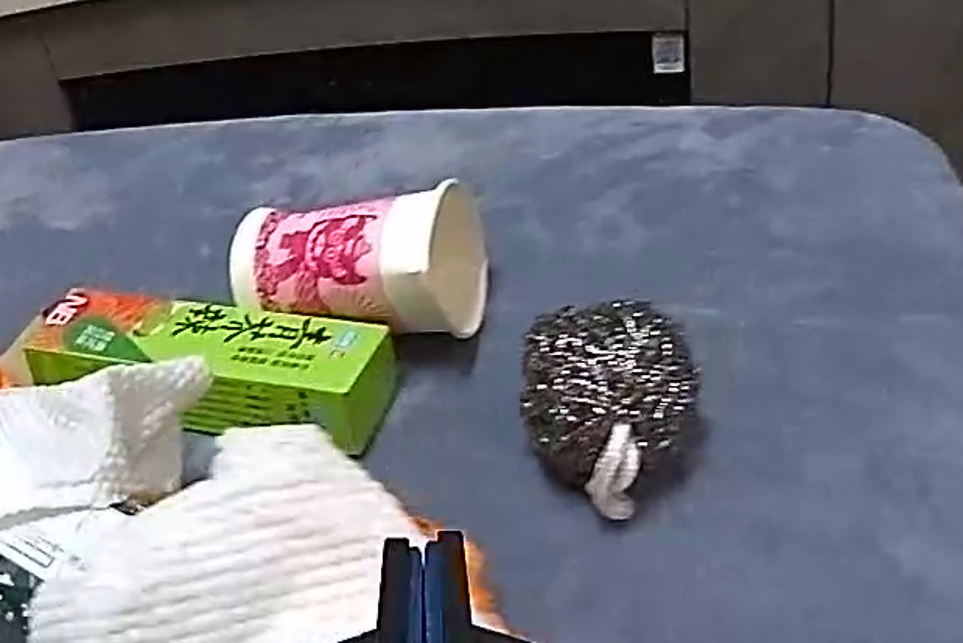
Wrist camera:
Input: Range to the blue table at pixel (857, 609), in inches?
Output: about 9.9 inches
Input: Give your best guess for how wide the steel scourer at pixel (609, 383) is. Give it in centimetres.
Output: about 5.5 centimetres
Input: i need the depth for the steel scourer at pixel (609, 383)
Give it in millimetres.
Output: about 279 millimetres
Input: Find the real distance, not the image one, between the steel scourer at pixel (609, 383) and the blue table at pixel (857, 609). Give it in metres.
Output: about 0.100 metres
